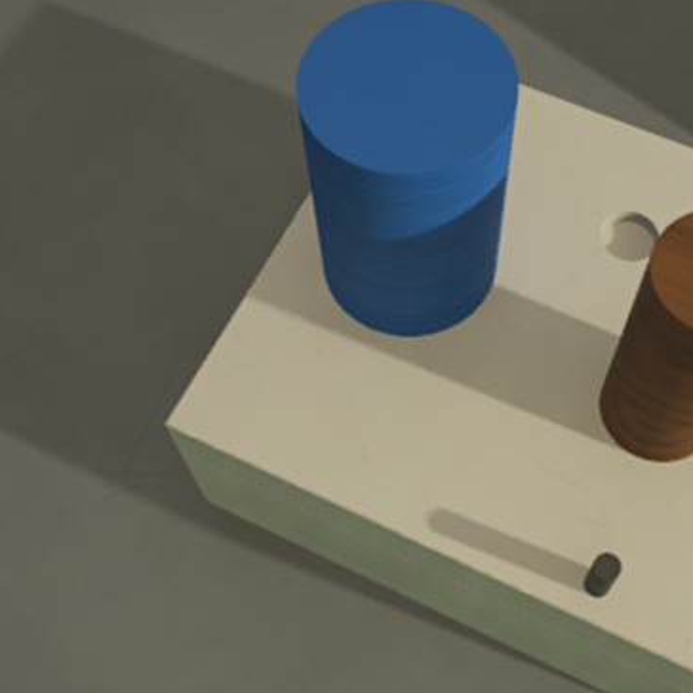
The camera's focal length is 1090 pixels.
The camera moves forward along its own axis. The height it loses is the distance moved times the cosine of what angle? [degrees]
27
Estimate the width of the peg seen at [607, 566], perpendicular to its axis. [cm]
0.6
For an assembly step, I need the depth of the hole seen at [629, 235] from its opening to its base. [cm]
0.5
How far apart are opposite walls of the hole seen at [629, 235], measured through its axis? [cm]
1.6
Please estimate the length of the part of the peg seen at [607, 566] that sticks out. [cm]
1.6
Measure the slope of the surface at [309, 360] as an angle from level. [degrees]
0
